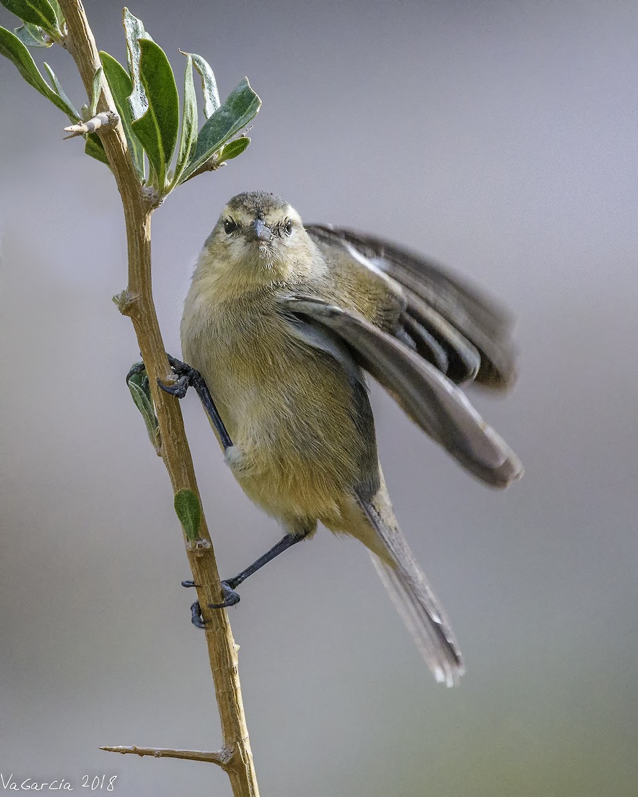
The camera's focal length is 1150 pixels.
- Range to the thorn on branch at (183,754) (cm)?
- The distance between the lens and the thorn on branch at (183,754) is 20.2 centimeters.
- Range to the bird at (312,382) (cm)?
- The distance between the lens and the bird at (312,382) is 25.7 centimeters.
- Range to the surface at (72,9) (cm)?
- The distance between the lens and the surface at (72,9) is 18.7 centimeters.
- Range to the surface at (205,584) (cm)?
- The distance between the lens and the surface at (205,584) is 21.0 centimeters.
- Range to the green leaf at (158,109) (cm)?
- The distance between the lens and the green leaf at (158,109) is 18.9 centimeters.
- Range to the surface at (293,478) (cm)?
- The distance between the lens and the surface at (293,478) is 26.0 centimeters.
